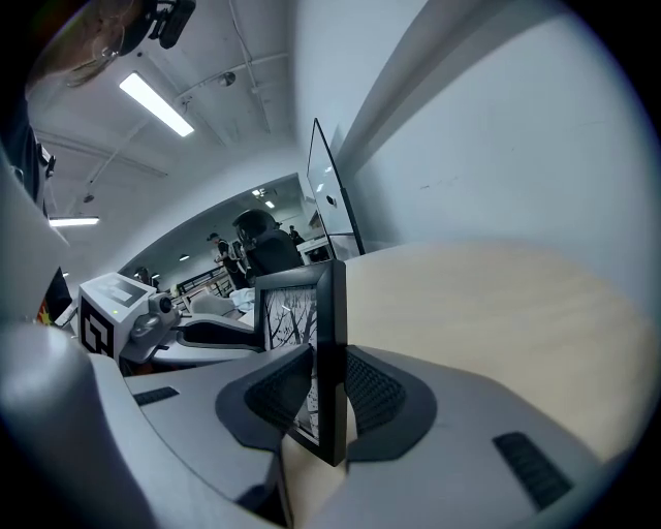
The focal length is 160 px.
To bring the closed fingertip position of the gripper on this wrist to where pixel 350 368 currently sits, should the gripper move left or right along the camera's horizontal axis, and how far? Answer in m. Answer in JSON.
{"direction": "right", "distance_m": 0.020}

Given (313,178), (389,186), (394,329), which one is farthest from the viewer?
(313,178)

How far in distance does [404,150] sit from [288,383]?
995mm

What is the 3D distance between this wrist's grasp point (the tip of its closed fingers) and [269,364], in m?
0.04

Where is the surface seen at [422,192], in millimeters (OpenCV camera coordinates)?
(483, -383, 700)

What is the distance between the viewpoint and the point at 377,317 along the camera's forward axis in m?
0.30

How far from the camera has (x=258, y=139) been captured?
6.883 feet

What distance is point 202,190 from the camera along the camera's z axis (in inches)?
85.68

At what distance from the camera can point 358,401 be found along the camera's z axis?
7.7 centimetres

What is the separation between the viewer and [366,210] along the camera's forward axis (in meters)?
1.45

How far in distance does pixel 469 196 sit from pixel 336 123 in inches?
39.55

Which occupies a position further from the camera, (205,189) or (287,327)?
(205,189)

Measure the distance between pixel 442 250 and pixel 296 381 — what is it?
24.13 inches

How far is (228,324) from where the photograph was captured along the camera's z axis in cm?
15.5

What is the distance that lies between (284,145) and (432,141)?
2.65 metres

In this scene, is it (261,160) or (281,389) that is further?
(261,160)

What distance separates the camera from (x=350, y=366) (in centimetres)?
9.1

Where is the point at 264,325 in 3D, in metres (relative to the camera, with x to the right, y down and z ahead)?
(-0.062, 0.057, 0.134)

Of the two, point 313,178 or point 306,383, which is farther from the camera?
point 313,178

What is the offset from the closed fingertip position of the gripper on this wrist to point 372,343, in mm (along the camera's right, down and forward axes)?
(77, 78, 135)

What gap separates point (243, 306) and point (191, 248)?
4155mm

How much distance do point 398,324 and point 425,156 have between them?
762 millimetres

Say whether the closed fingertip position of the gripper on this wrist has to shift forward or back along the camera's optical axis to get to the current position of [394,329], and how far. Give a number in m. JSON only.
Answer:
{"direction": "forward", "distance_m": 0.145}

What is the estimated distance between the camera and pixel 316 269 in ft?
0.36

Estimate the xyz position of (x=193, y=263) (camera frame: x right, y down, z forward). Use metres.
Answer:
(-4.105, -0.051, 3.767)

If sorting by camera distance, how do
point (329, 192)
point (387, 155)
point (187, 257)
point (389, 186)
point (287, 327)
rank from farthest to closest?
point (187, 257)
point (329, 192)
point (389, 186)
point (387, 155)
point (287, 327)

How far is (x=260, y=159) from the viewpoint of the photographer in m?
2.25
